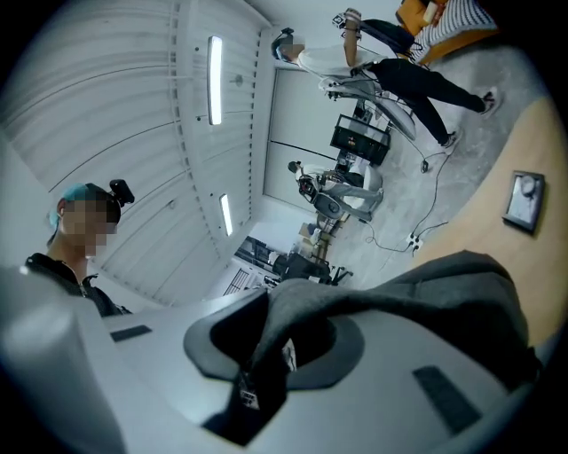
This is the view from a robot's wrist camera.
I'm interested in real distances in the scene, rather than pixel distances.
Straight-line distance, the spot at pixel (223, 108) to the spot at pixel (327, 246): 14ft.
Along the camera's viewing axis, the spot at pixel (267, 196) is 14ft out.
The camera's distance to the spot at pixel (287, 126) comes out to 9ft.
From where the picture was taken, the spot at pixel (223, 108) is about 6ft away.
